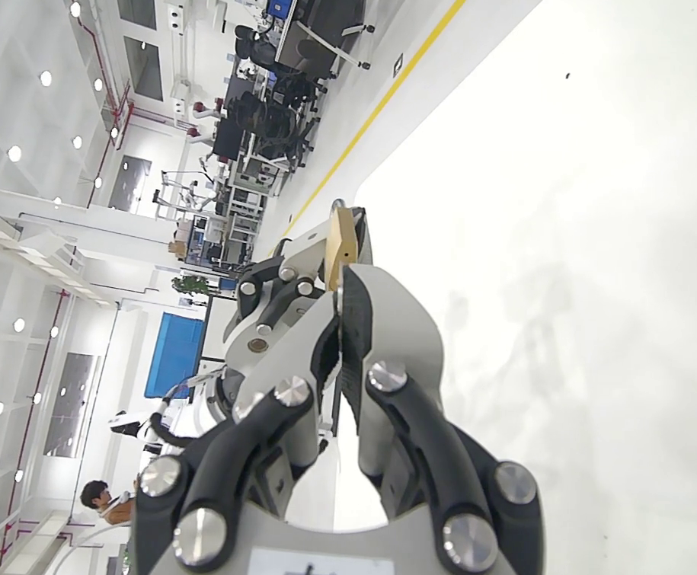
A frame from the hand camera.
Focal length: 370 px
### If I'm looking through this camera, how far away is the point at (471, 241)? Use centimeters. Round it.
40 cm.

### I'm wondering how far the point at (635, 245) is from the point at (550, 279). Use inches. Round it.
3 in.

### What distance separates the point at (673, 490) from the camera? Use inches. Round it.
8 in.

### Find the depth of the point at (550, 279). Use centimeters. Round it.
30 cm.

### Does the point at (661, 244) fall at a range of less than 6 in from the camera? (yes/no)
No.

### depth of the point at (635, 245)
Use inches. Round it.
10 in.

